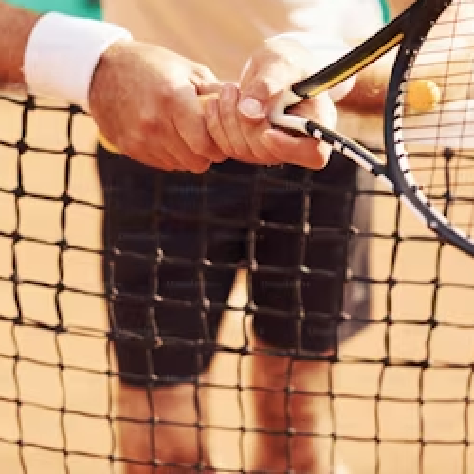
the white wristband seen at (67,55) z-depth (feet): 5.2
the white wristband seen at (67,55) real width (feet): 0.3
